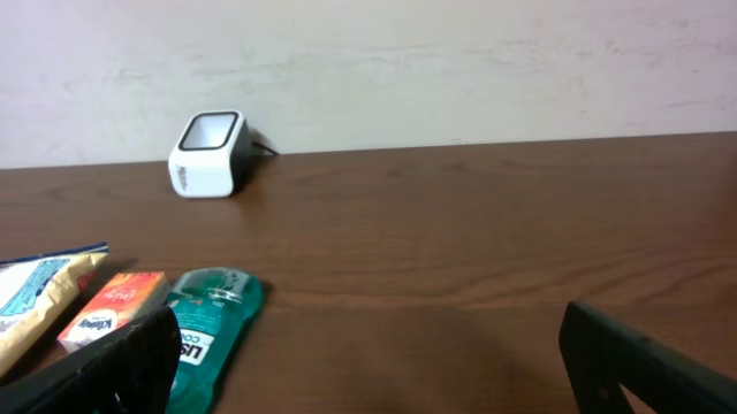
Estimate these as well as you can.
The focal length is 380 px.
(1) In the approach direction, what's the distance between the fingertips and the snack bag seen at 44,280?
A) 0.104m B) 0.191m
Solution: B
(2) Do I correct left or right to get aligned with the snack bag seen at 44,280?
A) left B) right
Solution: A
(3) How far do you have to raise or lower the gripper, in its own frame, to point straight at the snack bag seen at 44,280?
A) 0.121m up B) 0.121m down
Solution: B
